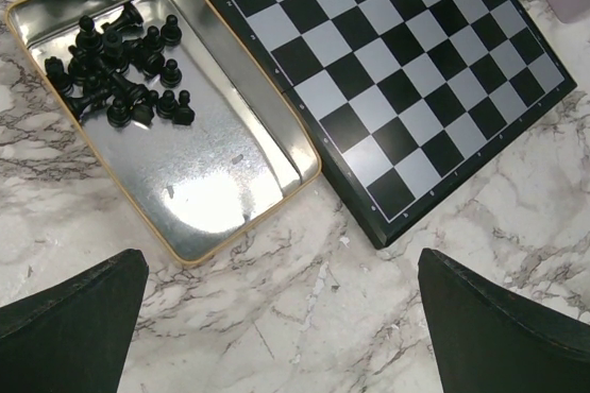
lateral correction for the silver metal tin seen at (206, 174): Left.
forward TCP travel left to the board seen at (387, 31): 0.283m.
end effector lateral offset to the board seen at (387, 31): 0.082m right.
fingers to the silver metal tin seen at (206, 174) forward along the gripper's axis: 0.148m.
